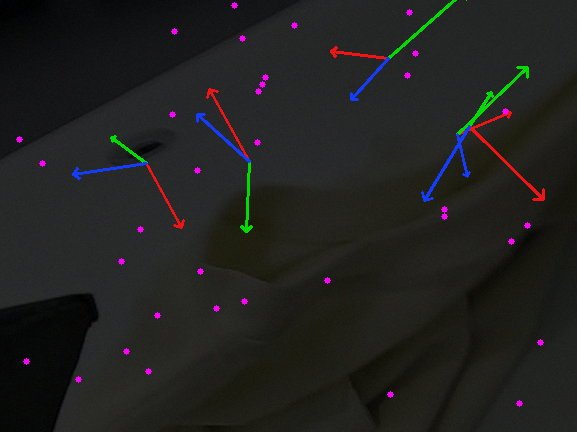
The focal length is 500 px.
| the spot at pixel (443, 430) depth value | 17 centimetres |
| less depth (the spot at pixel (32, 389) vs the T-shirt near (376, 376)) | the spot at pixel (32, 389) |
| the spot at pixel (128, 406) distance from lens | 17 centimetres |
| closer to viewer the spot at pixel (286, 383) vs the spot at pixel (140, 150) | the spot at pixel (286, 383) |
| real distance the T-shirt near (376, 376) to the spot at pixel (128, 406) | 9 centimetres |
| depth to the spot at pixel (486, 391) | 18 centimetres |
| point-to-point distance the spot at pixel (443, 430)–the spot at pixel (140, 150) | 43 centimetres |
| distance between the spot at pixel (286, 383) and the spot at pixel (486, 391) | 8 centimetres |
